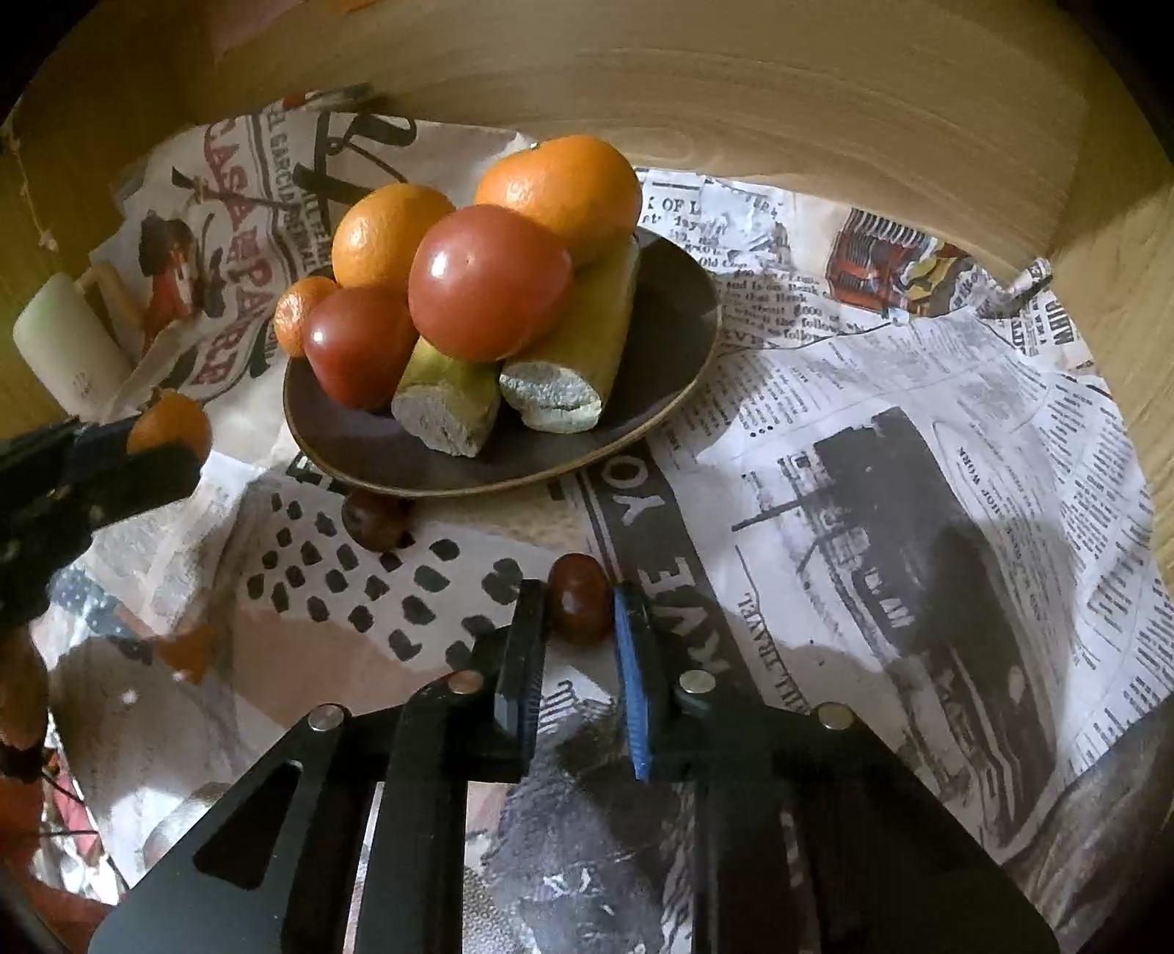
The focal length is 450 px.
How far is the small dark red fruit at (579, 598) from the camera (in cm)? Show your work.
True span ~ 2.5 cm
Opposite edges: (578, 553), (581, 645)
Span in pixels = sqrt((581 - 578)**2 + (645 - 553)**2) = 92 px
Distance = focal length * true span / span in pixels = 450 * 2.5 / 92 = 12.2 cm
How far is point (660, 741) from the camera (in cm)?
6.6
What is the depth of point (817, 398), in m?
0.161
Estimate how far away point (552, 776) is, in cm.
9.8
